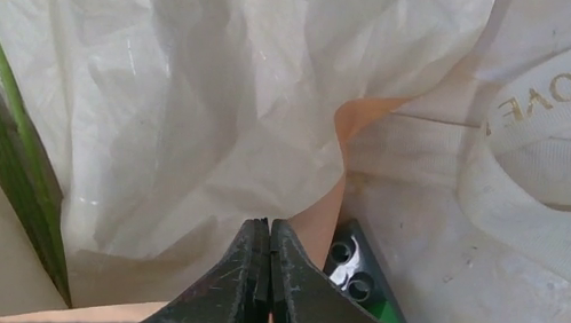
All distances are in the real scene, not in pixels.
Query: Please compute the straight-line distance between the spot at pixel (284, 86) and the spot at pixel (172, 44).
Result: around 4.2 centimeters
Query: How far back from the lens is the spot at pixel (284, 86)?
Result: around 18.0 centimeters
Query: What is the depth value of the spot at pixel (172, 44)?
Result: around 17.0 centimeters
Query: camera to the spot at pixel (531, 176) distance pls
Result: around 17.3 centimeters
Query: Range to the spot at pixel (198, 159)?
Result: around 18.5 centimeters
Query: Report the depth value at the spot at pixel (350, 111).
Result: around 17.8 centimeters
Query: How far away from the viewer does the spot at pixel (468, 228) sit?
Result: around 18.3 centimeters
Query: Depth of the spot at pixel (515, 159) from the viewer?
Result: around 17.4 centimeters
